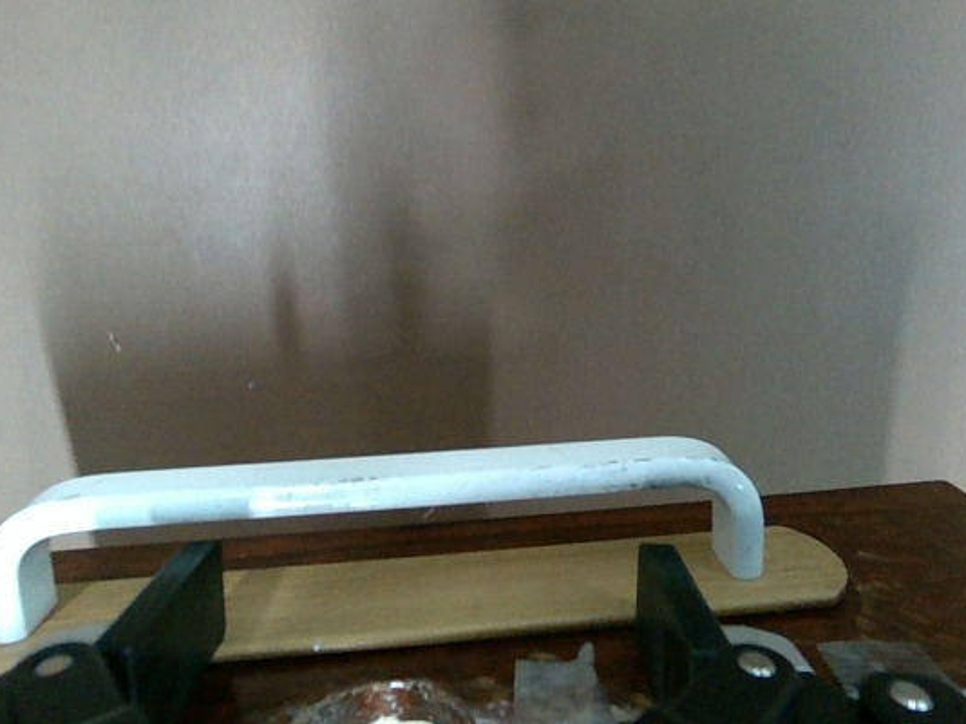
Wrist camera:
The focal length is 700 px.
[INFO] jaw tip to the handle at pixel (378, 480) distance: 2.7 centimetres
